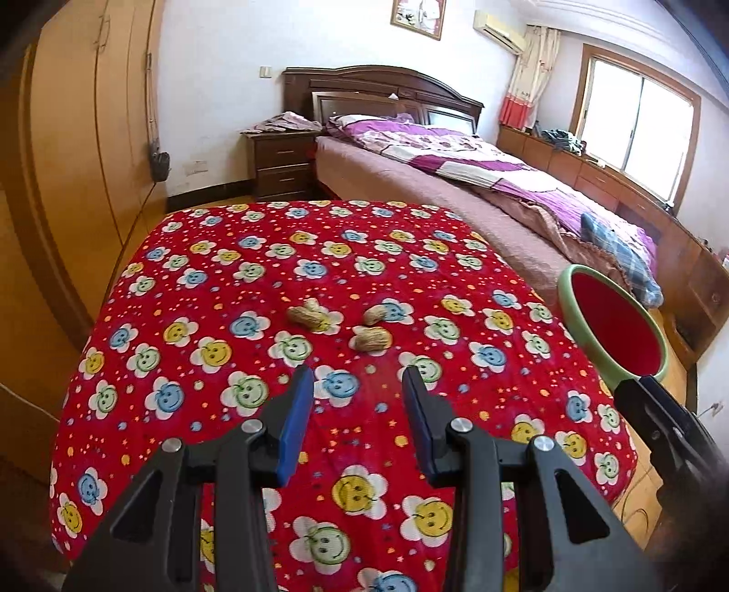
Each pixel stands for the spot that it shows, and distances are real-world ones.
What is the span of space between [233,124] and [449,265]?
1.932 metres

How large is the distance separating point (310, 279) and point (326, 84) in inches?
80.38

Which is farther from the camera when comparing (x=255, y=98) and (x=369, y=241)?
(x=255, y=98)

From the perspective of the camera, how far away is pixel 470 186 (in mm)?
1059

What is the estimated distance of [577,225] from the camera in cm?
72.2

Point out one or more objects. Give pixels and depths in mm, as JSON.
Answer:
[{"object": "red smiley-flower cloth", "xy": [192, 273], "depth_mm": 299}, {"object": "dark nightstand", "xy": [280, 162], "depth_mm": 1581}]

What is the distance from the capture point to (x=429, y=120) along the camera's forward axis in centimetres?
213.6

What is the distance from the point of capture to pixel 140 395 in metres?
0.173

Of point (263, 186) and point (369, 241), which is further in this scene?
point (263, 186)

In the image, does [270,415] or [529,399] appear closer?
[270,415]

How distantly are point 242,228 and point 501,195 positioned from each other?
2.999 ft

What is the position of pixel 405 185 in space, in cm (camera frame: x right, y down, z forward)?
(17.5, -46.2, 104.6)

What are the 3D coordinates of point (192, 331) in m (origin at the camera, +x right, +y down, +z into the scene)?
(-0.162, 0.029, 0.234)

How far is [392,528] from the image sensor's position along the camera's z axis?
132 mm

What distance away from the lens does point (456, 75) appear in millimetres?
1991

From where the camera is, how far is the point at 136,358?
197 millimetres

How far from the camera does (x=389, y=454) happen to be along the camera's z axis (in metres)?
0.173

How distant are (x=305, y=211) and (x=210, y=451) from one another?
43.2 centimetres
